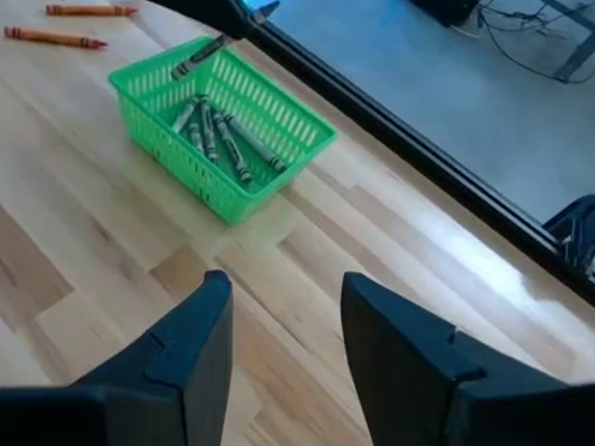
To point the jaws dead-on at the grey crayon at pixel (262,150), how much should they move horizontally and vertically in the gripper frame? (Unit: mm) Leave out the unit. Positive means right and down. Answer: -1, 35
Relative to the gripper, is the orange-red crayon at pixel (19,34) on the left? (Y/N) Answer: Y
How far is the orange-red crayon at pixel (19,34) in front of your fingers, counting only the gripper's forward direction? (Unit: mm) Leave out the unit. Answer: 363
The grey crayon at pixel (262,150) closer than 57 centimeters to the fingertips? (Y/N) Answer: Y
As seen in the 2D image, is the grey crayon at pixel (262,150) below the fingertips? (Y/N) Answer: N
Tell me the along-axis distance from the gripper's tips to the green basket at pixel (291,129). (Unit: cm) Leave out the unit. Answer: 29.5
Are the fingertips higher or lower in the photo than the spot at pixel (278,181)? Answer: lower
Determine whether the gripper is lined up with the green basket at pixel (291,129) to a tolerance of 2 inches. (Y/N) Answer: Y
